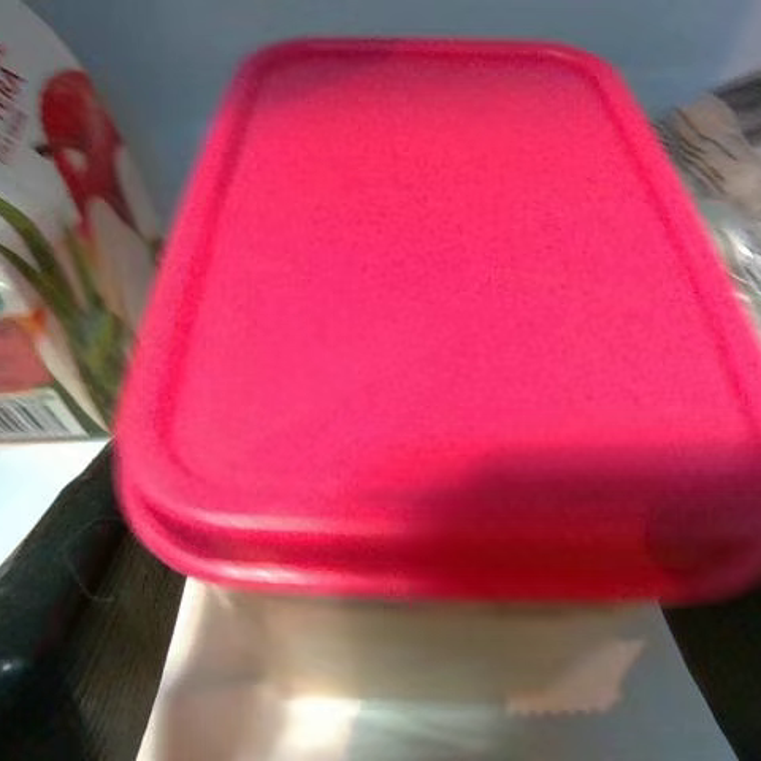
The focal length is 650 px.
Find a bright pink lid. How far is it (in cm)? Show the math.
Location: (451, 360)
Edge pixels: (150, 313), (746, 324)
Span in pixels = sqrt((746 - 150)^2 + (324 - 313)^2) = 596 px
Physical span ≈ 6.2 cm
Depth = focal length * physical span / span in pixels = 650 * 6.2 / 596 = 6.8 cm
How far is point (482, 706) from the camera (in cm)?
10.9
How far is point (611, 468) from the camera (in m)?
0.058
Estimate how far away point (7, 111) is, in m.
0.115
